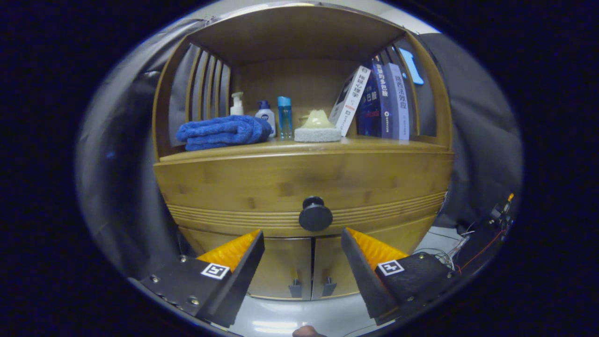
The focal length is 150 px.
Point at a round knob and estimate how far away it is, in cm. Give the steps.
Position in the image: (315, 213)
Endpoints: (300, 213), (332, 213)
Apparent size = 332 − 300 = 32 px
True size ≈ 3.6 cm
Distance = focal length × true size / apparent size = 150 × 3.6 / 32 = 16.9 cm
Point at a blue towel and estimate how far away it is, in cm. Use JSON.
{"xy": [219, 132], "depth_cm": 22.9}
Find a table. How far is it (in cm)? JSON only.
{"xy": [374, 142], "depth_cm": 20.6}
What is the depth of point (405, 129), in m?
0.30
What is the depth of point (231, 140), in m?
0.24
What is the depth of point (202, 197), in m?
0.20
